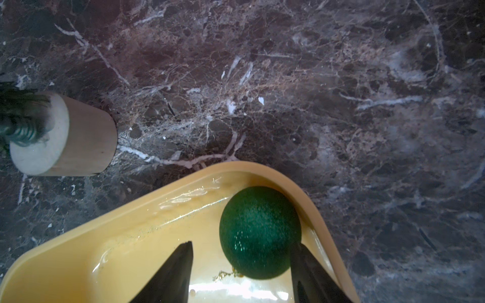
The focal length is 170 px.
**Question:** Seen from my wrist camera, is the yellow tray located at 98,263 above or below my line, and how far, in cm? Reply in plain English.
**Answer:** 8.2 centimeters down in the wrist view.

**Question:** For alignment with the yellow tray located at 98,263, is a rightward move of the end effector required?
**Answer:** No.

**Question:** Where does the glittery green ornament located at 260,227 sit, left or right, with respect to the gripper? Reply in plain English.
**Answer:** Right, I think.

